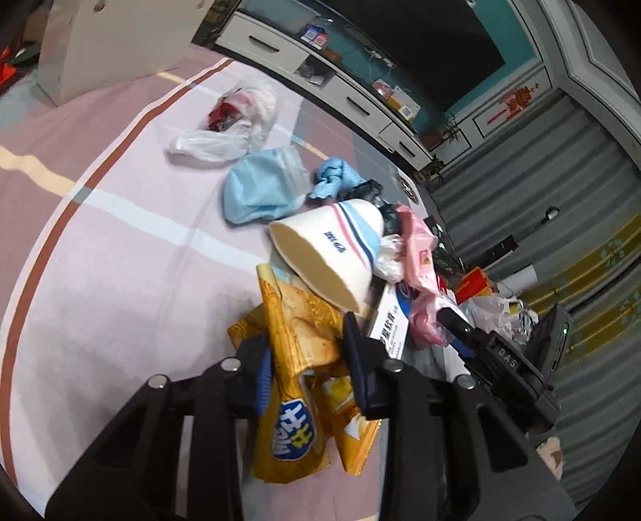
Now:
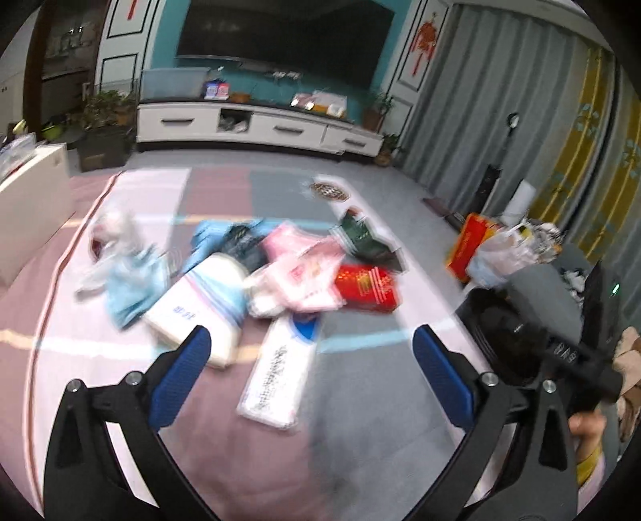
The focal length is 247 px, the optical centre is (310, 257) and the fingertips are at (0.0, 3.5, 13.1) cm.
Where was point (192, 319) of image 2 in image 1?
[343, 252]
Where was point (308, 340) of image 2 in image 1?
[406, 314]
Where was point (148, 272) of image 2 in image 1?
[302, 180]
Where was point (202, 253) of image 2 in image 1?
[336, 190]
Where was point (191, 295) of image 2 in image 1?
[338, 227]
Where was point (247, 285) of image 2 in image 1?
[386, 245]
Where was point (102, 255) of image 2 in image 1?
[227, 129]
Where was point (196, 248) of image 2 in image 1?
[327, 180]
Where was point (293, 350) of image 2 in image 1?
[398, 319]
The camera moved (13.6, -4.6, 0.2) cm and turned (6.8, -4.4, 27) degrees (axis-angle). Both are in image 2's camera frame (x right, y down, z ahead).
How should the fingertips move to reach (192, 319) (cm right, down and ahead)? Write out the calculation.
Same point in image 1: (343, 252)
Lens distortion: too large to triangulate
Depth ≈ 18.1 cm
Right of the camera ≈ -9.6 cm
Down from the camera ≈ 5.0 cm
Offset = (right, down, depth) − fingertips = (-9.6, 5.0, 18.1) − (0.0, 3.5, 13.1) = (-9.6, 1.5, 5.0) cm
Between the fingers? no
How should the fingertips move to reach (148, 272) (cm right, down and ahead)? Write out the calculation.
Same point in image 1: (302, 180)
Lens distortion: too large to triangulate
Depth ≈ 19.2 cm
Right of the camera ≈ -15.0 cm
Down from the camera ≈ 1.4 cm
Offset = (right, down, depth) − fingertips = (-15.0, 1.4, 19.2) − (0.0, 3.5, 13.1) = (-15.0, -2.1, 6.1) cm
Between the fingers? no
